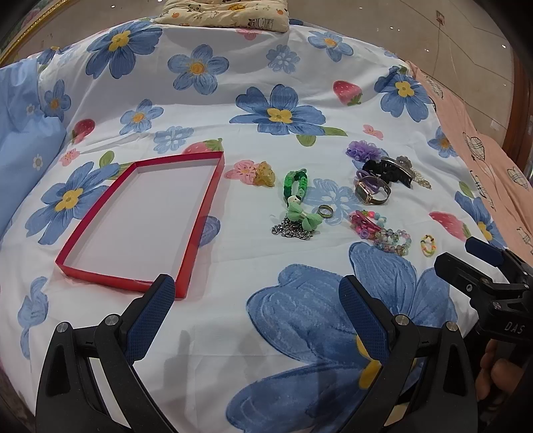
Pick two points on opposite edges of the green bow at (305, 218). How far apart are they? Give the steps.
Real span ≈ 4.2 cm
Edge pixels: (287, 209), (317, 225)
Span in the image = √((317 − 287)² + (225 − 209)²) = 34 px
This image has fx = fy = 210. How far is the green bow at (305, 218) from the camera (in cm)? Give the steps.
Distance = focal length × real span ÷ span in the image = 210 × 4.2 ÷ 34 = 25.9 cm
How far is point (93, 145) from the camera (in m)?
0.444
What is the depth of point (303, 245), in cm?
23.2
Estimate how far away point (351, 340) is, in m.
0.134
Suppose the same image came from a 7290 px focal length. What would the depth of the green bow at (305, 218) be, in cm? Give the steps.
Distance = focal length × real span ÷ span in the image = 7290 × 4.2 ÷ 34 = 900.5 cm
